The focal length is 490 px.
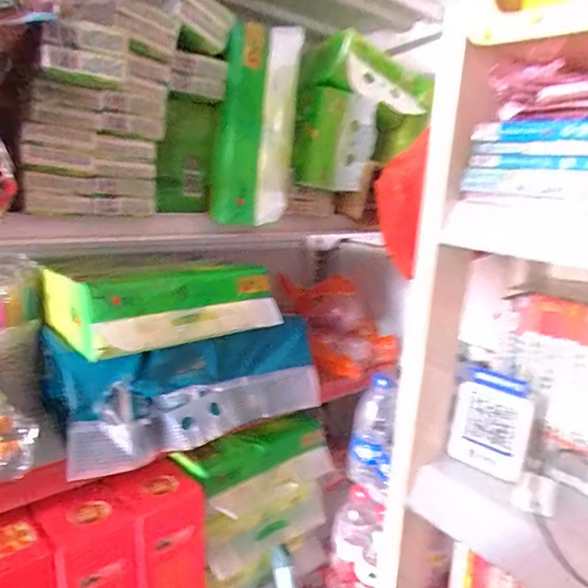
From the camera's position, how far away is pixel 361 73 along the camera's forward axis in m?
0.757

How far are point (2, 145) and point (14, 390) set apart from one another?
45.4 cm

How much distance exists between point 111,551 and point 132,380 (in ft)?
0.719

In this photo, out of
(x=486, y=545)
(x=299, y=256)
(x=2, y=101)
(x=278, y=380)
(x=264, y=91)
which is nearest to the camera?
(x=2, y=101)

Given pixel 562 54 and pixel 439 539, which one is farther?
pixel 439 539

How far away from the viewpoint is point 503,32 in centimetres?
51.9

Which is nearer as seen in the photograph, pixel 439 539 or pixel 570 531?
pixel 570 531

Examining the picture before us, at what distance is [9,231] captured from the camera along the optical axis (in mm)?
540

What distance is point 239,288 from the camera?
70.3cm

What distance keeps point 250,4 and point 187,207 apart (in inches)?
11.62

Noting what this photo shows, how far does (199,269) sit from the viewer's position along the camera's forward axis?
0.696 meters

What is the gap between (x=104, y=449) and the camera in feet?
2.094

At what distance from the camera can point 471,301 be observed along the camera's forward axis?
3.074 ft

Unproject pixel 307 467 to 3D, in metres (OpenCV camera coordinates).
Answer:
(0.024, 0.308, 0.872)

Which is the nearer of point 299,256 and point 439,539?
point 439,539

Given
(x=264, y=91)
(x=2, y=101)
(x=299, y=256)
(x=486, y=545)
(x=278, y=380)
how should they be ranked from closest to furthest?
(x=2, y=101)
(x=486, y=545)
(x=264, y=91)
(x=278, y=380)
(x=299, y=256)

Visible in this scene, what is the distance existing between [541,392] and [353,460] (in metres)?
0.349

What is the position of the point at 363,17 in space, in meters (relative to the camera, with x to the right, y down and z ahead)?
(0.137, -0.540, 0.960)

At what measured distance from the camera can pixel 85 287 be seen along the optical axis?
606 mm

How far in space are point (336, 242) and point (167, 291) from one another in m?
0.626

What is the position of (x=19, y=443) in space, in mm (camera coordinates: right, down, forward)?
(-322, 175, 575)

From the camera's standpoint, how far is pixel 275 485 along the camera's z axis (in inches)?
32.94

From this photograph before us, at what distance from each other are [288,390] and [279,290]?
1.263 feet
